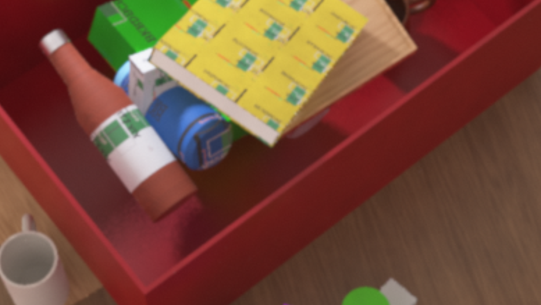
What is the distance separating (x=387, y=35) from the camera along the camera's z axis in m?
1.529

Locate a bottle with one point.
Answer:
(121, 133)

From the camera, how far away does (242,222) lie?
4.422 feet

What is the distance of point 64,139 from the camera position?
1625 mm

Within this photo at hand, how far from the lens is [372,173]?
152.6cm

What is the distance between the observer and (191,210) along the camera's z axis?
1.587 m

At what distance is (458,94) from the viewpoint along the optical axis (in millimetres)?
1517

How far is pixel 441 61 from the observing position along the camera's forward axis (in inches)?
65.93

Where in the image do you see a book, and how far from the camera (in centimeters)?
(259, 43), 142.2 centimeters

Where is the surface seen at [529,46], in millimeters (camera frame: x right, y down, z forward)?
(306, -125, 1565)

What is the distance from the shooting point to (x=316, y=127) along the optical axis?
1634mm

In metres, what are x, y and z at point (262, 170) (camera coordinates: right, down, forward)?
(-0.010, 0.022, 1.610)
